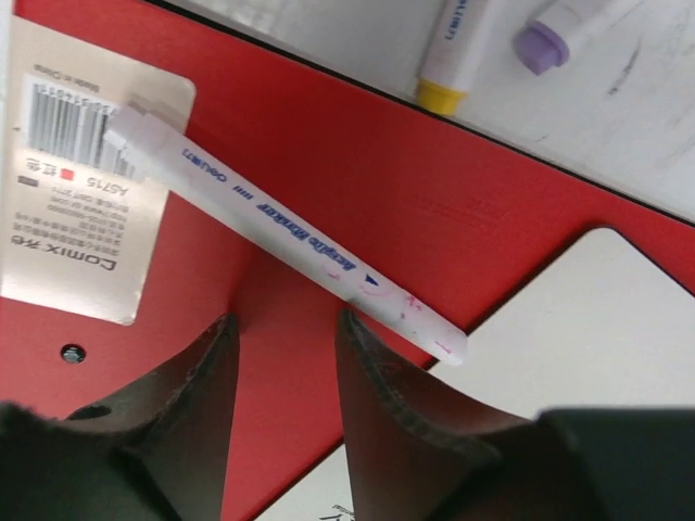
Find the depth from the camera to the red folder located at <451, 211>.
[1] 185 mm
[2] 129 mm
[2]
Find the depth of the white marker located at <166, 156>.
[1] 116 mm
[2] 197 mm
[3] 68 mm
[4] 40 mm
[1]
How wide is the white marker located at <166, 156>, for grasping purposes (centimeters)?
1.2 cm
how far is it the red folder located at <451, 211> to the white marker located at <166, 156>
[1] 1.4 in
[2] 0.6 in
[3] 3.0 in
[3]
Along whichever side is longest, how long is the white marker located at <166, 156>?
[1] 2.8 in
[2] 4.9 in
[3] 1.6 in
[2]
